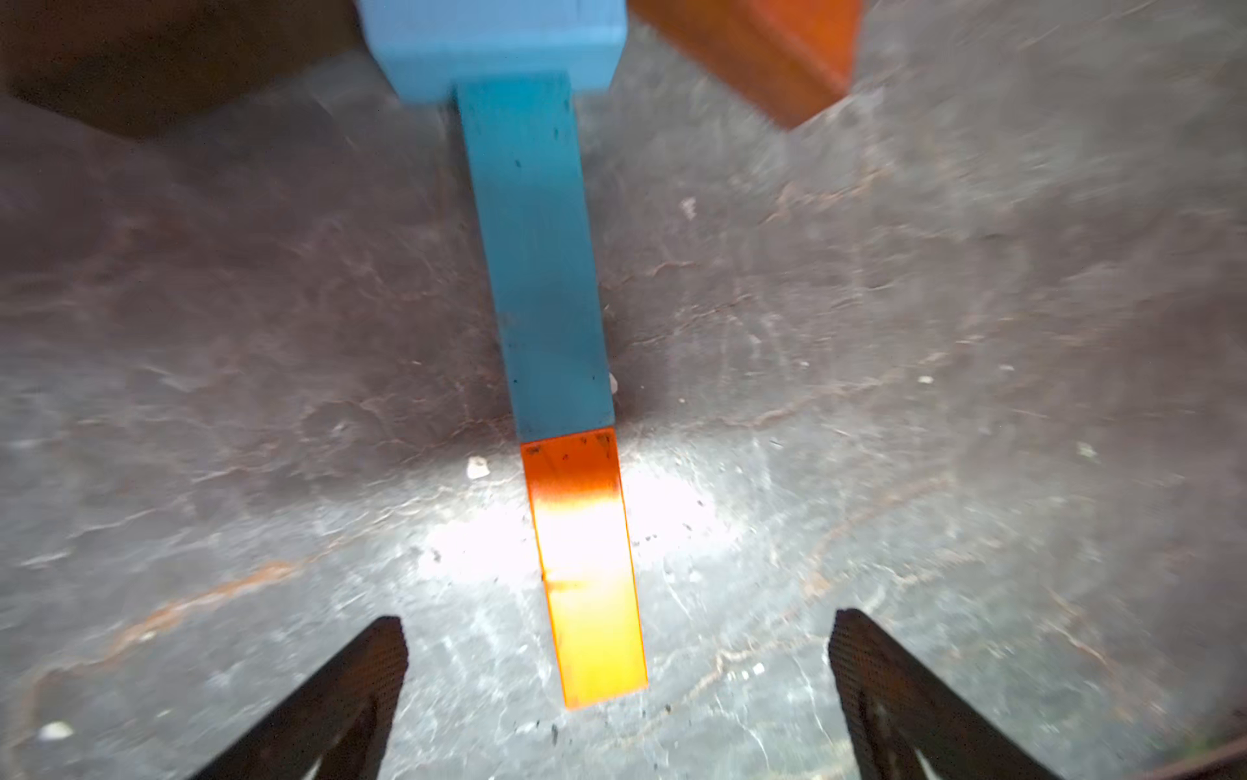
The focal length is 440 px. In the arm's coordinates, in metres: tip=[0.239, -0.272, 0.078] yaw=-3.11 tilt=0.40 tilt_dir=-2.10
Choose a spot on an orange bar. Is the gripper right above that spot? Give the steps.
Orange bar: pixel (588, 574)
Going straight down, the gripper lands at: (588, 534)
Error right in the picture ~ 0.001 m
Error up in the picture ~ -0.013 m
Picture right, in the arm's axes = (cos(yaw), sin(yaw)) = (cos(-3.11), sin(-3.11)) = (-1.000, -0.032)
Picture up, in the arm's axes = (-sin(yaw), cos(yaw)) = (0.032, -1.000)
Move = error right * picture right + error up * picture up = 0.001 * (-1.000, -0.032) + (-0.013) * (0.032, -1.000) = (-0.001, 0.013) m
Target = tip + move = (0.239, -0.272) + (-0.001, 0.013) = (0.238, -0.259) m
Length of the move = sqrt((-0.001)**2 + 0.013**2) = 0.013 m
Lined up (within 0.02 m)? 0.013 < 0.02, so yes
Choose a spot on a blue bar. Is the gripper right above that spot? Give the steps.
Blue bar: pixel (540, 270)
Going straight down, the gripper lands at: (588, 534)
Error right in the picture ~ -0.013 m
Error up in the picture ~ 0.076 m
Picture right, in the arm's axes = (cos(yaw), sin(yaw)) = (cos(-3.11), sin(-3.11)) = (-1.000, -0.032)
Picture up, in the arm's axes = (-sin(yaw), cos(yaw)) = (0.032, -1.000)
Move = error right * picture right + error up * picture up = -0.013 * (-1.000, -0.032) + 0.076 * (0.032, -1.000) = (0.015, -0.076) m
Target = tip + move = (0.239, -0.272) + (0.015, -0.076) = (0.254, -0.348) m
Length of the move = sqrt(0.015**2 + (-0.076)**2) = 0.077 m
Lined up (within 0.02 m)? 0.077 >= 0.02, so no
